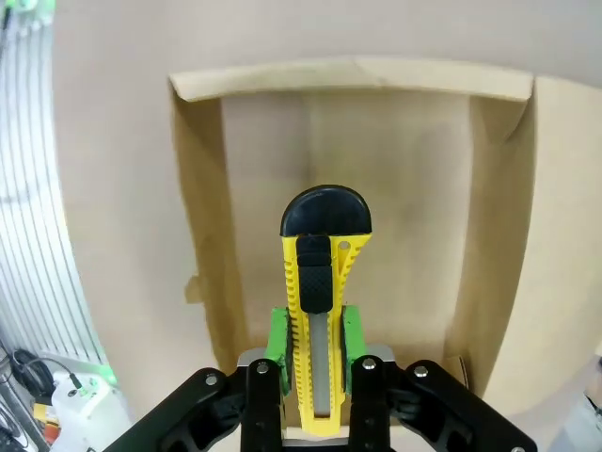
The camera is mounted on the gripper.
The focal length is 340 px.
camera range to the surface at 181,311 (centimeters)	29
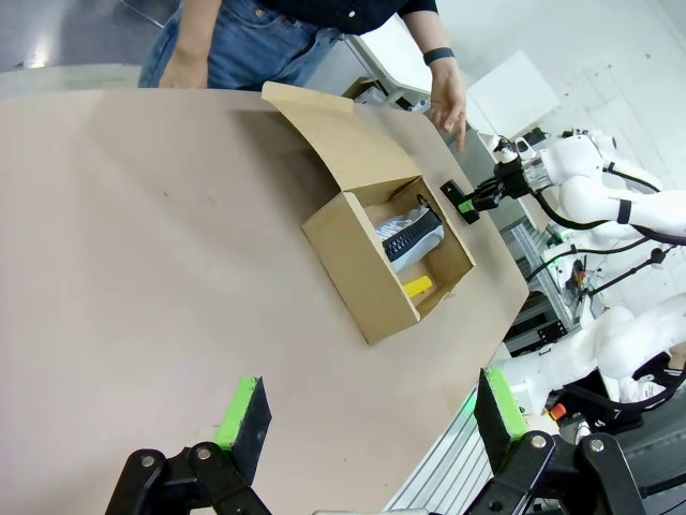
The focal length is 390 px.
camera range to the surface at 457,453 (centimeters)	55
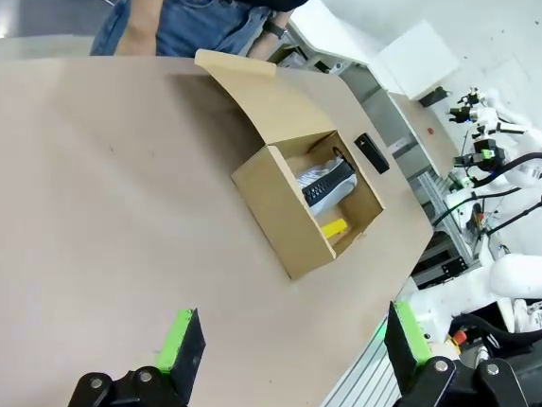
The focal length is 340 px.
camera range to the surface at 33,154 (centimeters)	31
